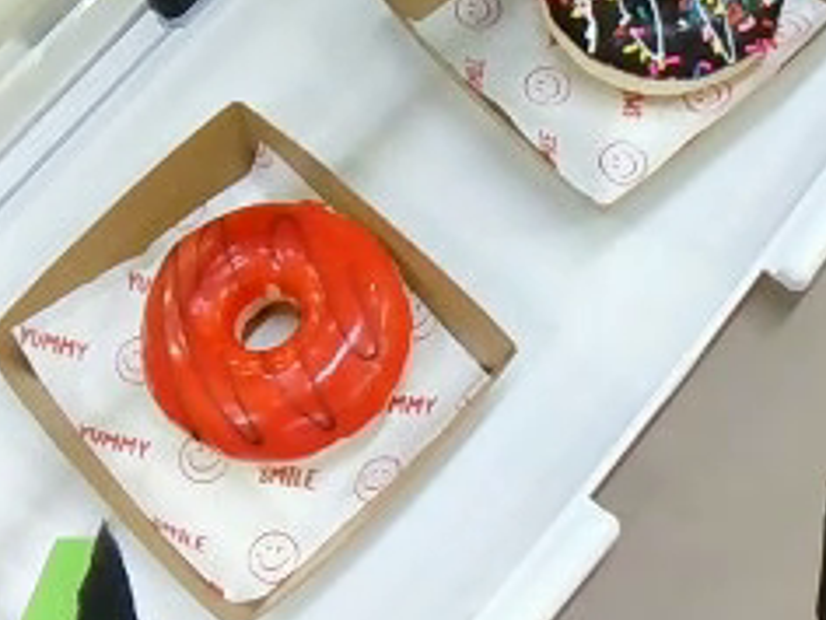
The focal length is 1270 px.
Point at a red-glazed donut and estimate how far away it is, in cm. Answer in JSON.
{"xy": [288, 401], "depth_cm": 39.8}
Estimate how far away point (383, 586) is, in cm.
39.7
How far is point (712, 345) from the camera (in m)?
0.43
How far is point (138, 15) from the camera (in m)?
0.29
